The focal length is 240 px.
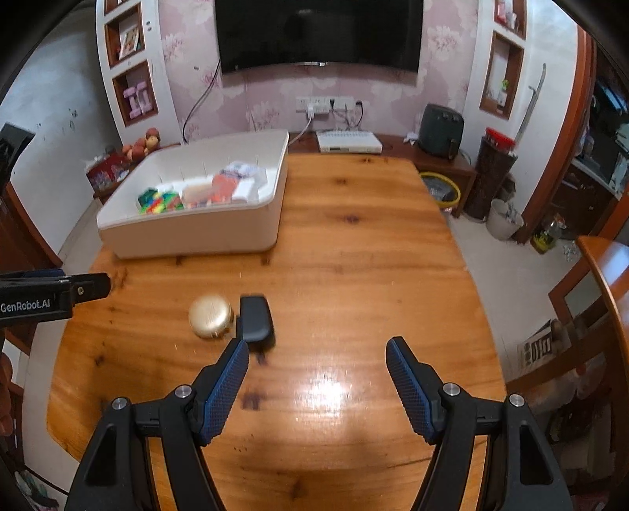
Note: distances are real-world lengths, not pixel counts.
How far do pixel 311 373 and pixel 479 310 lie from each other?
21.8 cm

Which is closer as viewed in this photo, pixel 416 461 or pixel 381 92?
pixel 416 461

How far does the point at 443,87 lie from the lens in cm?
95.4

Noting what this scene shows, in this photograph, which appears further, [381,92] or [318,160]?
[381,92]

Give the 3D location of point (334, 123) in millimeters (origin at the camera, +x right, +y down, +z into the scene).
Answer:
(94, -892, 1198)

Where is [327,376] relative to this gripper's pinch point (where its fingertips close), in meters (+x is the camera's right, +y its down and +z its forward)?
(0.008, 0.056, 0.087)

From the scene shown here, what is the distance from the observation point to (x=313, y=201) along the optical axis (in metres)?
0.373

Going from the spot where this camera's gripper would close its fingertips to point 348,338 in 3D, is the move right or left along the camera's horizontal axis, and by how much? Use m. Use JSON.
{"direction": "right", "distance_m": 0.030}

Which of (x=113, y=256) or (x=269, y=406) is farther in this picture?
(x=113, y=256)

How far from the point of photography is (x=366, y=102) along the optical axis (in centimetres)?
108.9

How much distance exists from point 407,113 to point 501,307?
1201 millimetres

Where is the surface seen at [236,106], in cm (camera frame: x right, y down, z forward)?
(-46.1, -96.7, 106.3)

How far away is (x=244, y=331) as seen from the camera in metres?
0.218

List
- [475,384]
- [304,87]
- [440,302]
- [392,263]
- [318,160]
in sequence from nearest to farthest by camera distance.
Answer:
[475,384] → [440,302] → [392,263] → [318,160] → [304,87]

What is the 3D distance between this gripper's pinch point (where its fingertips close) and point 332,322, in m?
0.122

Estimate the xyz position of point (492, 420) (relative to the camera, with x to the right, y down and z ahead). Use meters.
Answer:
(0.060, 0.049, 0.056)

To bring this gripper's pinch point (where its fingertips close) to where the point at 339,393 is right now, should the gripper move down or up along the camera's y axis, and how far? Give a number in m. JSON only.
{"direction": "down", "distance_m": 0.070}

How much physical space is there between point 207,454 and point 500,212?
1.746 meters

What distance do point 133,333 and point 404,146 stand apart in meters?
1.421

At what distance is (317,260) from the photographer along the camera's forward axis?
300 millimetres

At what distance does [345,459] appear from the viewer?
168 mm

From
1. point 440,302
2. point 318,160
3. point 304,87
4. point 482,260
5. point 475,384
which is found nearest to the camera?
point 475,384

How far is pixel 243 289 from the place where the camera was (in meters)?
0.275

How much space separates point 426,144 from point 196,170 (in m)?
1.195

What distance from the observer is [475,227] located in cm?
128.4

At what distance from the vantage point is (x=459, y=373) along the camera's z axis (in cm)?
21.0

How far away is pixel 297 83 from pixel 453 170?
3.140ft
